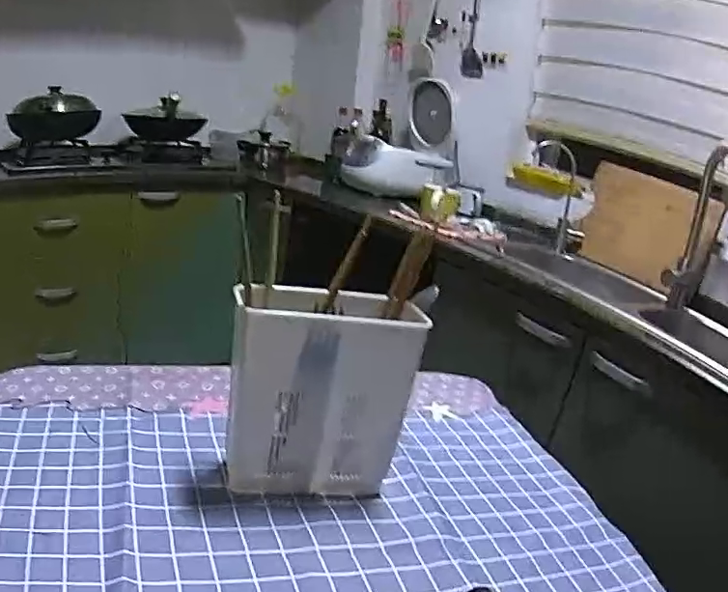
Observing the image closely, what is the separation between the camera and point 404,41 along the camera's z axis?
2106 mm

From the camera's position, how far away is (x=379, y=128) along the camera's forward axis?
2154 millimetres

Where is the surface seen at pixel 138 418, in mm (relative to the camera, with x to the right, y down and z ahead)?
(-214, 115, 529)

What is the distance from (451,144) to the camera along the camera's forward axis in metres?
1.907

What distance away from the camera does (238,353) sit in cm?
42.3

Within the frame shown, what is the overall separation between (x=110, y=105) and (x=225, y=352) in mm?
1062

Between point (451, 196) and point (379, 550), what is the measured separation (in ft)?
3.692

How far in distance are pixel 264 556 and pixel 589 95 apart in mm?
1674

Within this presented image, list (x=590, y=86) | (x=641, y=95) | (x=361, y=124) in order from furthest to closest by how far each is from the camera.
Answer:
(x=361, y=124) → (x=590, y=86) → (x=641, y=95)

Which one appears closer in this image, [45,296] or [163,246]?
[45,296]

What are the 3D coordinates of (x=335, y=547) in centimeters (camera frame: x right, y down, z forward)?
(-1.6, 18.5, 41.5)

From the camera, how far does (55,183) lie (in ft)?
5.131

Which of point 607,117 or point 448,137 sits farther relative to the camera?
point 448,137

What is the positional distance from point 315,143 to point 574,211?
1.173 meters

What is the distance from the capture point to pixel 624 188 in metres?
1.505

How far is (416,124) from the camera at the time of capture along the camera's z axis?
200.6 centimetres

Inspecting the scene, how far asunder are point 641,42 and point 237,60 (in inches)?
62.61

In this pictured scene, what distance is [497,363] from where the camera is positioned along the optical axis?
118.4cm

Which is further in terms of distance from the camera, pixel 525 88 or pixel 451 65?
pixel 451 65

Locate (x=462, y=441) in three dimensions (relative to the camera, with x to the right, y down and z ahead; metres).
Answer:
(0.109, 0.149, 0.617)

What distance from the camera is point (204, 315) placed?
2.028 meters

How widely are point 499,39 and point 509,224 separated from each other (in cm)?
62.2

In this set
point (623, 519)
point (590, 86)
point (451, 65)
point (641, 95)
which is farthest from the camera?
point (451, 65)
